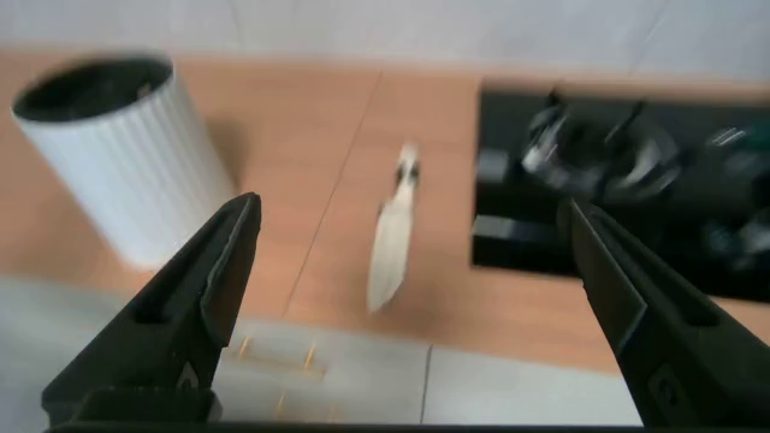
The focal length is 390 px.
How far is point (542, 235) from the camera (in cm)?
45.4
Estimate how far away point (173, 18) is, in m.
0.840
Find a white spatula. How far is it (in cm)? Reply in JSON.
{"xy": [394, 223], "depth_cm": 45.7}
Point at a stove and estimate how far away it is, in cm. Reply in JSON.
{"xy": [686, 196], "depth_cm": 48.6}
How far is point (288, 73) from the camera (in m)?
0.714
